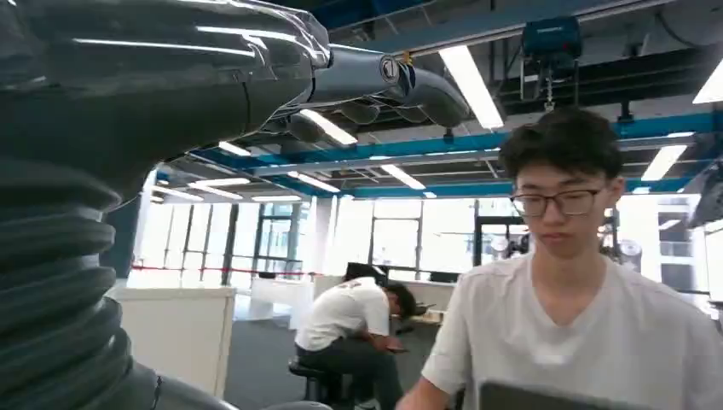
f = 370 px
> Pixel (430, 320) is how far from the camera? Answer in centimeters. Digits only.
246.1
